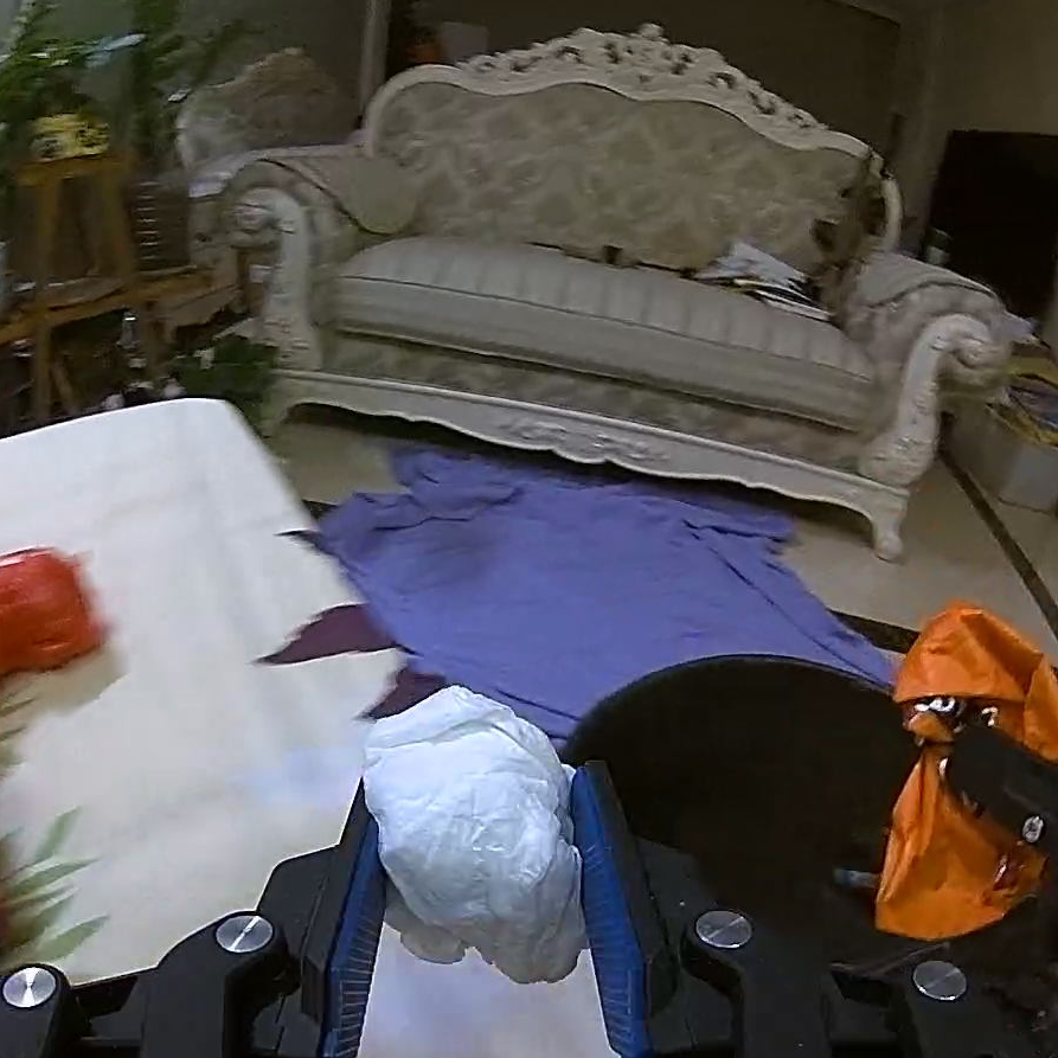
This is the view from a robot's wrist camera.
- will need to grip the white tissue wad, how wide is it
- 29 mm
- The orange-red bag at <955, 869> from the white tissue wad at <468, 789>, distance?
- 133 mm
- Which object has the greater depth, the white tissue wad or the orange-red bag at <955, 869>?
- the orange-red bag
